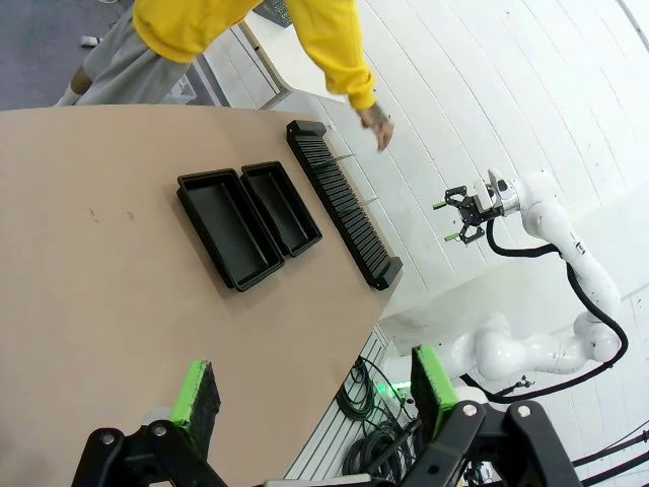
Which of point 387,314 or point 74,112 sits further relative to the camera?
point 387,314

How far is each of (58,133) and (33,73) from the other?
1503 millimetres

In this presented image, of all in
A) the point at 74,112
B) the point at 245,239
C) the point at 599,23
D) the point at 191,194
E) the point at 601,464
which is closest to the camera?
the point at 74,112

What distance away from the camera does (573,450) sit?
191.0 cm

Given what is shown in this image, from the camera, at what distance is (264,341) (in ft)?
1.762

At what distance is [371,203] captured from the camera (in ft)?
7.001

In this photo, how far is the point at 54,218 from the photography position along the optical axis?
0.336m

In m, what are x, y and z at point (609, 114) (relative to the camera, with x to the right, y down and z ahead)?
(1.545, -0.724, 1.444)

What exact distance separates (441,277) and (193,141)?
1780 millimetres

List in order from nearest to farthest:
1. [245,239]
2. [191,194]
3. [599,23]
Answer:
[191,194], [245,239], [599,23]

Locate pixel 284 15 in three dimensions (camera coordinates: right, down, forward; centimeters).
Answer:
(-16.2, -97.1, 131.2)

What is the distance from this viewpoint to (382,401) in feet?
3.244

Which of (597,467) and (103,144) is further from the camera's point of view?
(597,467)

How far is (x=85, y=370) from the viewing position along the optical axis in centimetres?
30.3

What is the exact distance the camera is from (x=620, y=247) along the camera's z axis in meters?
1.535

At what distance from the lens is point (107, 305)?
358 millimetres

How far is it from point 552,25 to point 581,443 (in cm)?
271.4

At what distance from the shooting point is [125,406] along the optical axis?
12.64 inches

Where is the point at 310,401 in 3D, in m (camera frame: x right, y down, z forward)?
(-0.020, 0.247, 0.559)

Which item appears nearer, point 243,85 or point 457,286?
point 457,286

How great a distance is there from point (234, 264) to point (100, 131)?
288 millimetres

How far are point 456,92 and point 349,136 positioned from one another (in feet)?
2.225

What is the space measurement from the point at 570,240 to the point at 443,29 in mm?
1533
